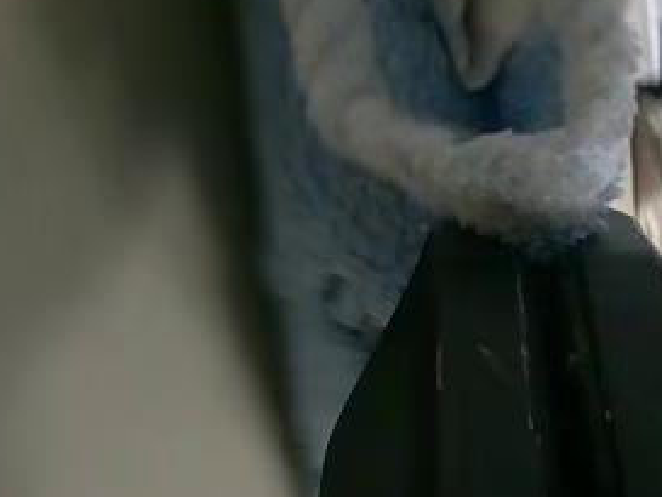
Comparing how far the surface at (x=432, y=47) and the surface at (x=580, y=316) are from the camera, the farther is the surface at (x=432, y=47).
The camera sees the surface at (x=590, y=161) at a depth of 73 mm.
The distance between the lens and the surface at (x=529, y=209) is 73 mm.
